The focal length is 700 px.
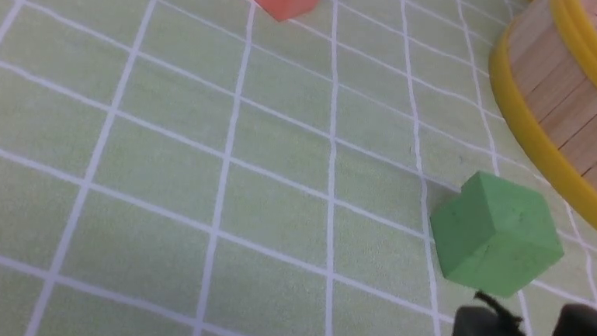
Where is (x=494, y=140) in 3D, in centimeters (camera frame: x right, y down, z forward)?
(10.6, -1.5, 39.1)

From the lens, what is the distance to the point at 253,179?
0.275 metres

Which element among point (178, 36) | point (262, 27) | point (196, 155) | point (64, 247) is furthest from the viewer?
point (262, 27)

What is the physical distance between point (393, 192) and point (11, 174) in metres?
0.165

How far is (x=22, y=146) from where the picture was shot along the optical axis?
0.230 metres

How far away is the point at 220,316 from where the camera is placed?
0.225 meters

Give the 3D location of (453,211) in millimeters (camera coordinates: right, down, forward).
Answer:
(66, 19, 303)

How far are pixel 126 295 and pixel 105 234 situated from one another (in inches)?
0.89

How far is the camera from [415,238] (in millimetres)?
302

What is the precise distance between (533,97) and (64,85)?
261 mm

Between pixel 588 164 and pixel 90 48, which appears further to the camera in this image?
pixel 588 164

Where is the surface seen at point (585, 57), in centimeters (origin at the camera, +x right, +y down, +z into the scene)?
(14.7, -5.7, 37.4)

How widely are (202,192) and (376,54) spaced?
169 mm

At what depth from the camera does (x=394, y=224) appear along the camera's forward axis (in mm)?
302

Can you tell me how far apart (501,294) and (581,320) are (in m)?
0.202

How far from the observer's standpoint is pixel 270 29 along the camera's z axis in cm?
35.3

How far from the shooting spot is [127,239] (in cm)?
22.6

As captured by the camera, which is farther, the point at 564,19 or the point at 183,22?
the point at 564,19

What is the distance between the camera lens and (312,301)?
0.819 ft

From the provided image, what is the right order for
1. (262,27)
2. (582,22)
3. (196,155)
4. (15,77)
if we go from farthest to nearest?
(582,22) > (262,27) > (196,155) > (15,77)

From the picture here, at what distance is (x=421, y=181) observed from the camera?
331 millimetres

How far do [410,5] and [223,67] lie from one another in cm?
18.2

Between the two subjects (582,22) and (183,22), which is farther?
(582,22)
